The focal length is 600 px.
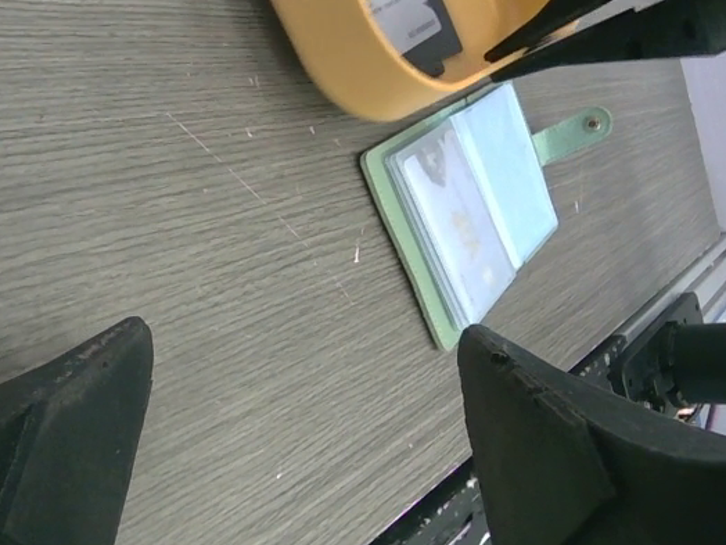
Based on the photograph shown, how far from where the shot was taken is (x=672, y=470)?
0.064m

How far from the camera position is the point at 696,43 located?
202 mm

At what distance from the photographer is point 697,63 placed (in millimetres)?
685

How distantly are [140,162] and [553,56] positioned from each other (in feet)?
0.583

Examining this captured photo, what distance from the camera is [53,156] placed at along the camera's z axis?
17.4 centimetres

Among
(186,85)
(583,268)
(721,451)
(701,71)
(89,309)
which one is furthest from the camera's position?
(701,71)

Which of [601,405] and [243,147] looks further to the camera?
[243,147]

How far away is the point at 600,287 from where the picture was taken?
44.9cm

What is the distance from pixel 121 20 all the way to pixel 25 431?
0.162m

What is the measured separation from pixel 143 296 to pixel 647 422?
6.02 inches

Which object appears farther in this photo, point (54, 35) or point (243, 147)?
point (243, 147)

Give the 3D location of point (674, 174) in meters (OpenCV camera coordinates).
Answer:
(0.303, -0.097, 0.608)

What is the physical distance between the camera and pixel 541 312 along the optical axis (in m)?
0.379

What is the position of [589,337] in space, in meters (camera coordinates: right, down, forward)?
(0.155, 0.045, 0.426)

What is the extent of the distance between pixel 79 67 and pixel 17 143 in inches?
1.34

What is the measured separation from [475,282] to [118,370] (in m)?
0.216

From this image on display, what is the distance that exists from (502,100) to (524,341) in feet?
0.465

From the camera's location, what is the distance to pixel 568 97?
45.2 centimetres

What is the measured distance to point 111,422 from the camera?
11.5 centimetres

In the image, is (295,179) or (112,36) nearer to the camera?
(112,36)

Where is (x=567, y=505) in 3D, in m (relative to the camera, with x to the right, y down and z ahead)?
(0.029, 0.033, 0.088)

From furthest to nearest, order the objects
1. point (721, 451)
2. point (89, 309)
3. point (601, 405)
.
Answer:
point (89, 309) > point (601, 405) > point (721, 451)

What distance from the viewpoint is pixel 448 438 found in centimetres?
29.8
